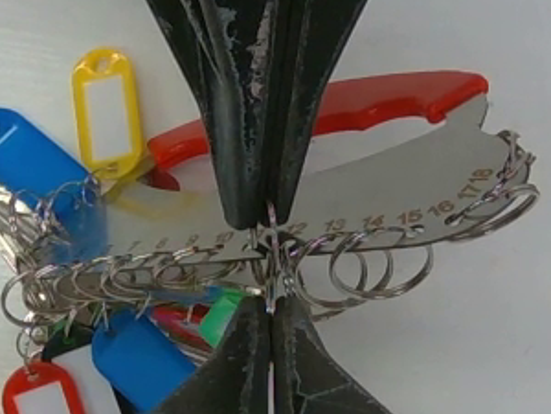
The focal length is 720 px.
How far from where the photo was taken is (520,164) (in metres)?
0.16

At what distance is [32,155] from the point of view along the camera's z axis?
0.775 ft

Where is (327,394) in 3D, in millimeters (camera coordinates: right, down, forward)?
(7, 24, 91)

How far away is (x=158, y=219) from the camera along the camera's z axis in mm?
199

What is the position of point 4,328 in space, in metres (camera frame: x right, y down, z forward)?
(-0.085, 0.038, 0.225)

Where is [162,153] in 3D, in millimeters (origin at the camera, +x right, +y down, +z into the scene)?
(-38, -18, 242)

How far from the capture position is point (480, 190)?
150 mm

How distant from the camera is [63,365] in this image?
0.22 meters

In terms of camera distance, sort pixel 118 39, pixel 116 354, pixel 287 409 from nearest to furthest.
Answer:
1. pixel 287 409
2. pixel 116 354
3. pixel 118 39

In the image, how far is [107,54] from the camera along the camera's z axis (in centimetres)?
25.6

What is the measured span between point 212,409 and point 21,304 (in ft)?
0.53

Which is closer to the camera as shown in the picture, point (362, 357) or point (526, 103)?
point (362, 357)

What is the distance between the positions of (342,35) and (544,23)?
0.726ft

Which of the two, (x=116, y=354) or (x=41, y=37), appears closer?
(x=116, y=354)

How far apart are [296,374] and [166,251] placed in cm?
8.5

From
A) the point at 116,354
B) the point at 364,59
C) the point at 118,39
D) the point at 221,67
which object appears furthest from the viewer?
the point at 364,59

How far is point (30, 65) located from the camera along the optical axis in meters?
0.25

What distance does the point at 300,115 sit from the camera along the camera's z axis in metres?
0.14

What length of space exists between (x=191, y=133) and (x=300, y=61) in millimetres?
122

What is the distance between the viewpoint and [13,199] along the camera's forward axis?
23.3 centimetres

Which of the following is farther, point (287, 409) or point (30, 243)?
point (30, 243)
